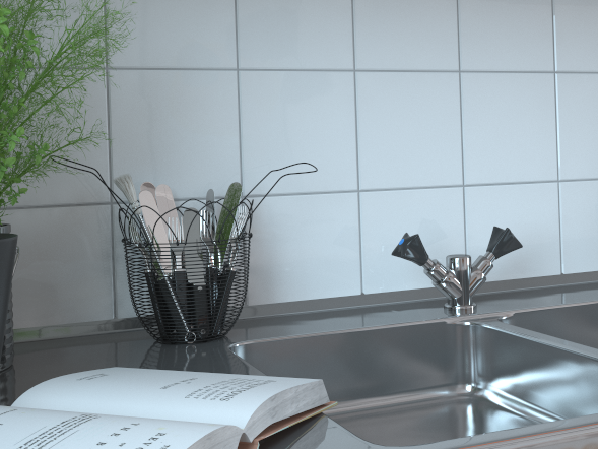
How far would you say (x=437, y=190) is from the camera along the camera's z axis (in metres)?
1.44

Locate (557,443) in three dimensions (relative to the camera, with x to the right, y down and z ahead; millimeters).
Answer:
(210, 177, 730)

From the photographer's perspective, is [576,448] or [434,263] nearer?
[576,448]

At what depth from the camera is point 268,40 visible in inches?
52.2

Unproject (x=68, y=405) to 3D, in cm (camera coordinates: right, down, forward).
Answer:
(-19, 15, 77)

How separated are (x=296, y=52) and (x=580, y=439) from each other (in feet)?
2.56

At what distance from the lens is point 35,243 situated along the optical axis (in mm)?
1235

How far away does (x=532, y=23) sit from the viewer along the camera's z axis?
58.3 inches

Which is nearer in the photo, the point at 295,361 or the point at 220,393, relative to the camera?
the point at 220,393

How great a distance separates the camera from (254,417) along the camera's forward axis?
71 centimetres

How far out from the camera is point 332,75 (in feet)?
4.48

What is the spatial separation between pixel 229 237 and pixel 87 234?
20cm

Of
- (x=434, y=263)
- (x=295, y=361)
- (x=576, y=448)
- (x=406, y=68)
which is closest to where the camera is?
(x=576, y=448)

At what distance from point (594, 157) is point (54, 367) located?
0.96m

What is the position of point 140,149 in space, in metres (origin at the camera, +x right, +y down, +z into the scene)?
(-0.22, -0.11, 1.27)

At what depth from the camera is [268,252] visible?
1.35 metres

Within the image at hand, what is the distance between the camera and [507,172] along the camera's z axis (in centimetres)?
148

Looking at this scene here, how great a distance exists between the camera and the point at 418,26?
1410 mm

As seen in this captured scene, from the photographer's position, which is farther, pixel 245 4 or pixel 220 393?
pixel 245 4

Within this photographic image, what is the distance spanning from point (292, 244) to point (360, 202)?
127mm

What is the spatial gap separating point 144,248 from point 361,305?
0.36 metres

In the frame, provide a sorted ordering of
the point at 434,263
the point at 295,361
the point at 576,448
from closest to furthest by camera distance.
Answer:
1. the point at 576,448
2. the point at 295,361
3. the point at 434,263

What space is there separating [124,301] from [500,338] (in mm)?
518
